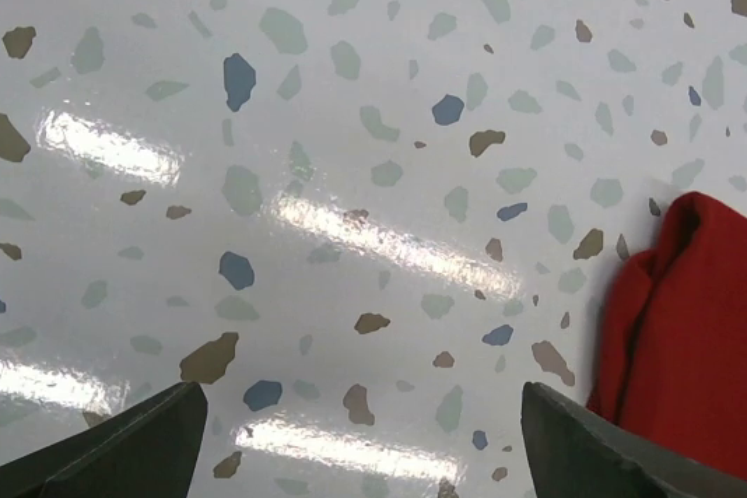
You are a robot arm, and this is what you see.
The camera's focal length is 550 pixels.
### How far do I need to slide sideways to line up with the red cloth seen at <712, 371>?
171mm to the right

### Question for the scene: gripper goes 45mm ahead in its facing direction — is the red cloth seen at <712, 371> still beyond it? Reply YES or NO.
YES

